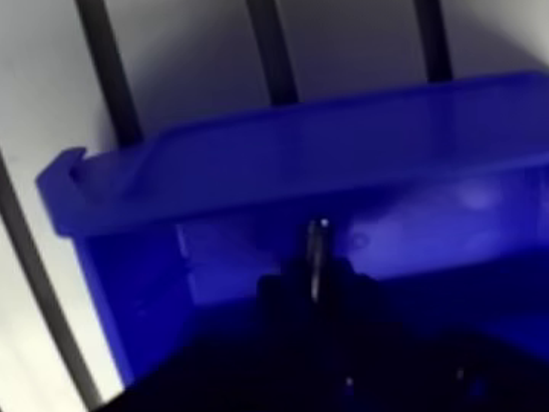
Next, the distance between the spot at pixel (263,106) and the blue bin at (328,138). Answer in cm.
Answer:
Close to 4.4 cm.
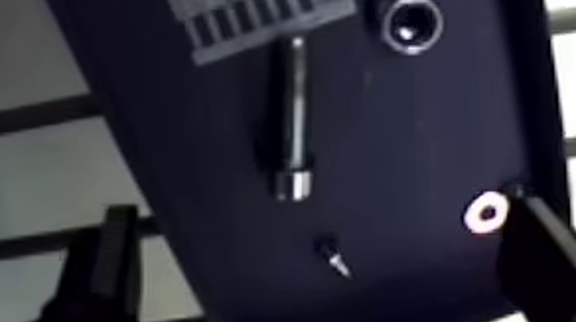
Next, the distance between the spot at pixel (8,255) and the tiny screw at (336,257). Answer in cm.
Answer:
Close to 11.8 cm.
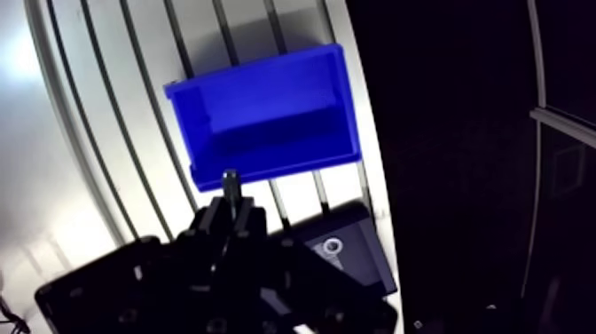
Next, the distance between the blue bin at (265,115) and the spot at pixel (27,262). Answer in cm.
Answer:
Close to 46.8 cm.
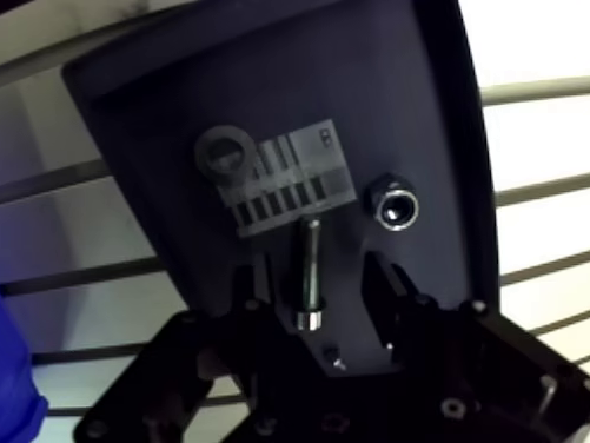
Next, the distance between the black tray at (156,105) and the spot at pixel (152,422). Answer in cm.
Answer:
Close to 11.1 cm.
